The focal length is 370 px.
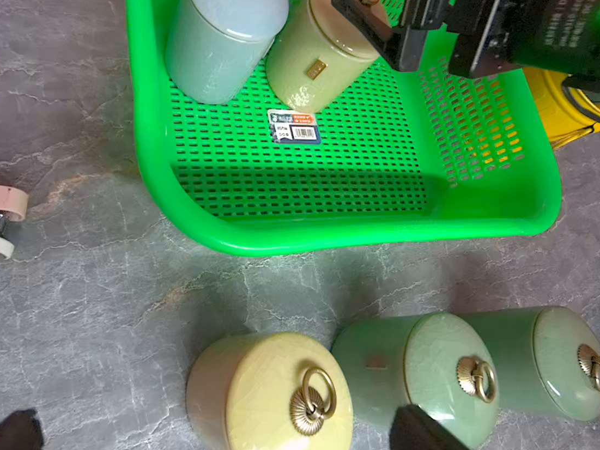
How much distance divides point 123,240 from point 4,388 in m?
0.115

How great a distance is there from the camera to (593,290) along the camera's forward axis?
0.562 meters

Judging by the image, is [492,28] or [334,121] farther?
[334,121]

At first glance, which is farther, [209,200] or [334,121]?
[334,121]

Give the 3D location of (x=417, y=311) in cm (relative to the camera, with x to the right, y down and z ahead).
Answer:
(10.8, 7.8, 39.6)

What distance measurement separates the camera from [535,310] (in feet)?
1.175

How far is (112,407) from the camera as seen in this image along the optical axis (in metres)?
0.226

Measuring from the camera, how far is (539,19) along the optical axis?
0.695 ft

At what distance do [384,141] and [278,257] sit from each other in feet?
0.617

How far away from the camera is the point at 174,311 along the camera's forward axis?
10.43 inches

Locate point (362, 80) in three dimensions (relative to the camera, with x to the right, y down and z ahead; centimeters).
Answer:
(6.6, -15.2, 43.9)

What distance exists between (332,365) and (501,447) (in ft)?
0.905

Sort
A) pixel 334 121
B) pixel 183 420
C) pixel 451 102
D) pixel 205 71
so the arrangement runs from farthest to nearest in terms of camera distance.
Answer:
pixel 451 102, pixel 334 121, pixel 205 71, pixel 183 420

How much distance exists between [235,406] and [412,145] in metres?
0.353

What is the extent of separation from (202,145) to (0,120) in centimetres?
15.7

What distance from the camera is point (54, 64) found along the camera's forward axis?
259 mm

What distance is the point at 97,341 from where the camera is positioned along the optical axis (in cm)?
23.0

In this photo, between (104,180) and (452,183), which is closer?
(104,180)

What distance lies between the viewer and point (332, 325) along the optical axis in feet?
1.111

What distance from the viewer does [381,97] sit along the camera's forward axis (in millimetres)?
448

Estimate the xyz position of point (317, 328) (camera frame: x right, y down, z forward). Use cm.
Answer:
(1.2, 8.3, 32.9)

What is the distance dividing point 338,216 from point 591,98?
26.7 centimetres

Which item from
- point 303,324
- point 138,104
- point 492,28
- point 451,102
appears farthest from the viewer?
point 451,102
